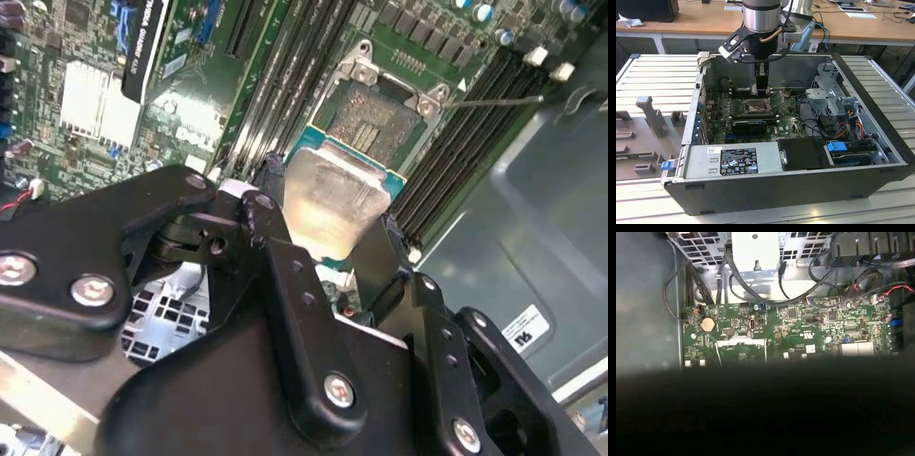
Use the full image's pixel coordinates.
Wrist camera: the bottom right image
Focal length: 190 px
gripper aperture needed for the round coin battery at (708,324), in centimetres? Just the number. 2
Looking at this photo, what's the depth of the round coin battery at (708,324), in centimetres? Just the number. 27
